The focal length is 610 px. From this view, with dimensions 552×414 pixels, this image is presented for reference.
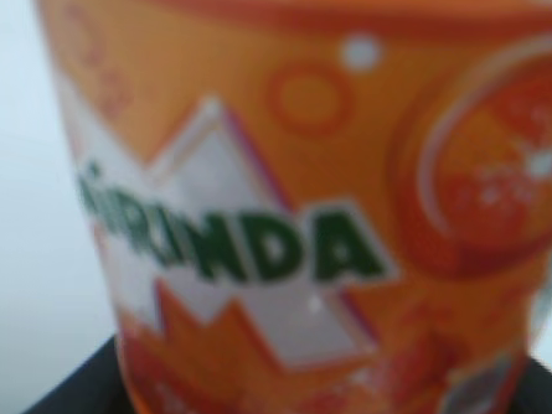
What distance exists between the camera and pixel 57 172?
10.70 inches

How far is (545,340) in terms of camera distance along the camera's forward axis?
8.56 inches

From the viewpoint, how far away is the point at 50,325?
219 millimetres

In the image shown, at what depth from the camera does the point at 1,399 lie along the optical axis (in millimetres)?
199

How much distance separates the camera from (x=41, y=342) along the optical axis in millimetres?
214

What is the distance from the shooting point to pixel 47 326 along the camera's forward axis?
8.59 inches

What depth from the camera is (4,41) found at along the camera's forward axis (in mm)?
341

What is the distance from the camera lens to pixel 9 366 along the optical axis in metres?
0.21

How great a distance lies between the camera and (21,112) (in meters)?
0.30
